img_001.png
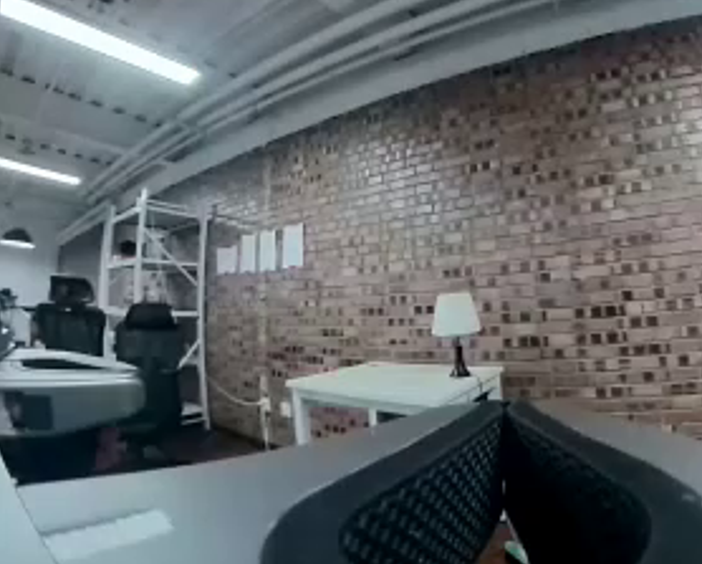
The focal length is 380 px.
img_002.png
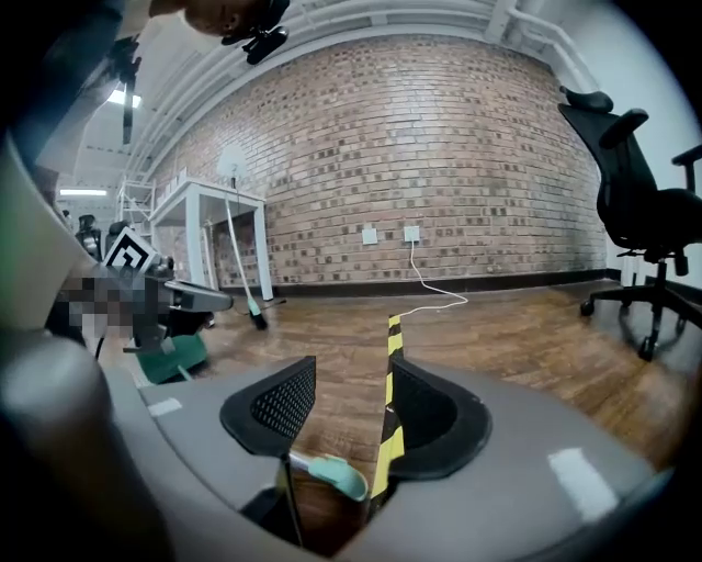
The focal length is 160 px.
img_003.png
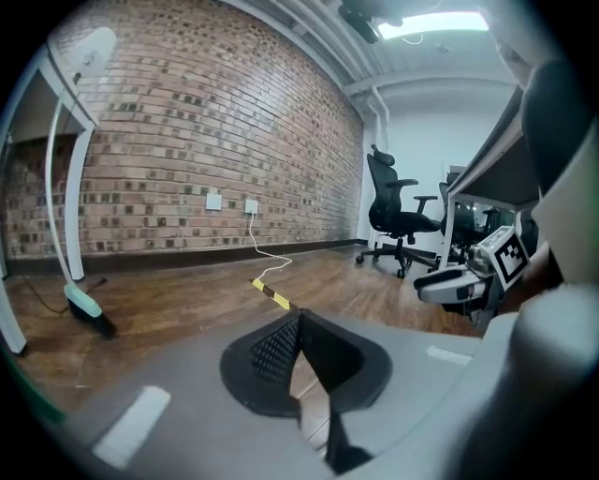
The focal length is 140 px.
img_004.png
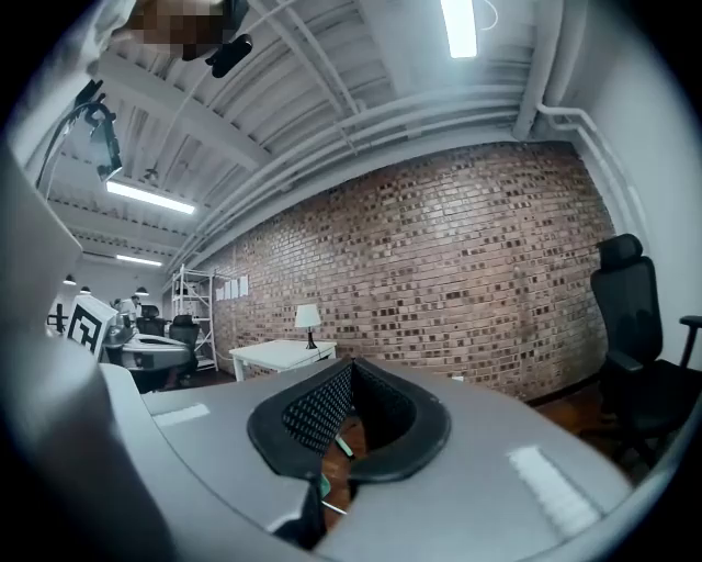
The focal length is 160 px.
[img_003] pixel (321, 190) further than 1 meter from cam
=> yes
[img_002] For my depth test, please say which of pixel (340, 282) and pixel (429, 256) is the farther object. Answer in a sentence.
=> Between pixel (340, 282) and pixel (429, 256), the one lying at greater depth is pixel (340, 282).
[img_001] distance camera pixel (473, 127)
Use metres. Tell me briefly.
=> The depth of pixel (473, 127) is 1.87 meters.
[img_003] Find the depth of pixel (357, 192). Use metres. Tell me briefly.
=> Pixel (357, 192) sits 2.19 meters from the camera.
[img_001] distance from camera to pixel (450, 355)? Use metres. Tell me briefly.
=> The depth at pixel (450, 355) is 1.94 meters.
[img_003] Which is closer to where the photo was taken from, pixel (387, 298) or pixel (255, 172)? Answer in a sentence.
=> Comparing pixel (387, 298) with pixel (255, 172), the nearer to the camera is pixel (387, 298).
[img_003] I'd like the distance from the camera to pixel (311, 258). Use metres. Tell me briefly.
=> The picture puts pixel (311, 258) at a depth of 1.19 meters.
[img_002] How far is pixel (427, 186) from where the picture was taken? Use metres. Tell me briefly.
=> The camera is separated from pixel (427, 186) by 0.88 meters.
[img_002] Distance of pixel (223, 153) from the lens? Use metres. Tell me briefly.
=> Judging by eye, pixel (223, 153) is 0.79 meters from the camera.
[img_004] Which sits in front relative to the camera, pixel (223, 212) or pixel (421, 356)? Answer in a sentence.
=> In the comparison between pixel (223, 212) and pixel (421, 356), the closer to the camera is pixel (421, 356).
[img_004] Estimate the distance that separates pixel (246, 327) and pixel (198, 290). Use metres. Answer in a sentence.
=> Pixel (198, 290) lies at a distance from pixel (246, 327) of about 2.25 meters.
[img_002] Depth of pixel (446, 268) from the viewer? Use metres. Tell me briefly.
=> The distance between the lens and pixel (446, 268) is 0.93 meters.
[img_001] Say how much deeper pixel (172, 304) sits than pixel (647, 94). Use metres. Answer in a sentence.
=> Taking pixel (647, 94) as the reference, pixel (172, 304) is farther away by 2.79 meters.
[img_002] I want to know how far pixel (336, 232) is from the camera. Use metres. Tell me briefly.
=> The depth at pixel (336, 232) is 1.04 meters.
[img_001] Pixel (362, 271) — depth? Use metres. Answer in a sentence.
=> Relative to the camera, pixel (362, 271) sits at a depth of 2.37 meters.
